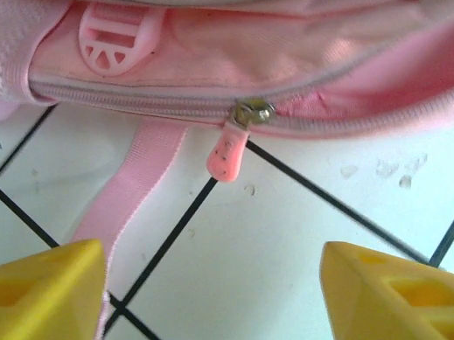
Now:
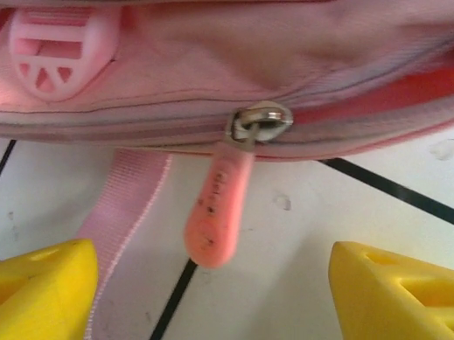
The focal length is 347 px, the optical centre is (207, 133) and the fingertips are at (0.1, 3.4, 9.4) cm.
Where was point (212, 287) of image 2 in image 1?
[195, 239]
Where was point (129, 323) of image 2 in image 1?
[127, 261]
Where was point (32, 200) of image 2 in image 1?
[57, 161]
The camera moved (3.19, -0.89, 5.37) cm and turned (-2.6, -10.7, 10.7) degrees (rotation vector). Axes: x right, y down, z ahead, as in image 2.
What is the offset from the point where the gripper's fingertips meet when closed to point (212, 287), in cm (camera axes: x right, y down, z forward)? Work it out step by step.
In image 1: (195, 239)
Lens distortion: small
Without the rotation = (195, 239) rotated by (2.6, 10.7, -10.7) degrees = (278, 218)
Shift in y = 218 - 287 = -69 px
Pixels from centre = 218 - 133 = 85 px
Depth = (focal length * move down - pixels from centre * move ahead) / shift = (347 * (-0.89) - 85 * 5.37) / (-69) = (-308.83 - 456.45) / (-69) = -765.28 / (-69) = 11.1 cm
Right of the camera = (x - centre x) * depth / focal length = (212 - 207) * 11.1 / 347 = 0.2 cm
Down from the camera = (y - centre y) * depth / focal length = (287 - 133) * 11.1 / 347 = 4.9 cm
From the fingertips = (right, down, depth) - fingertips = (0.2, 4.9, 11.1) - (0.1, 3.4, 9.4) = (0.1, 1.5, 1.7) cm
Between the fingers? no
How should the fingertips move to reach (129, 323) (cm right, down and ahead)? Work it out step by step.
In image 1: (127, 261)
Lens distortion: small
Without the rotation = (127, 261) rotated by (2.6, 10.7, -10.7) degrees = (216, 247)
Shift in x = 216 - 129 = 87 px
Pixels from centre = 216 - 207 = 9 px
Depth = (focal length * move right - pixels from centre * move ahead) / shift = (347 * 3.19 - 9 * 5.37) / 87 = (1106.93 - 48.33) / 87 = 1058.6 / 87 = 12.2 cm
Right of the camera = (x - centre x) * depth / focal length = (129 - 207) * 12.2 / 347 = -2.7 cm
Down from the camera = (y - centre y) * depth / focal length = (323 - 133) * 12.2 / 347 = 6.7 cm
From the fingertips = (right, down, depth) - fingertips = (-2.7, 6.7, 12.2) - (0.1, 3.4, 9.4) = (-2.8, 3.3, 2.8) cm
Between the fingers? no
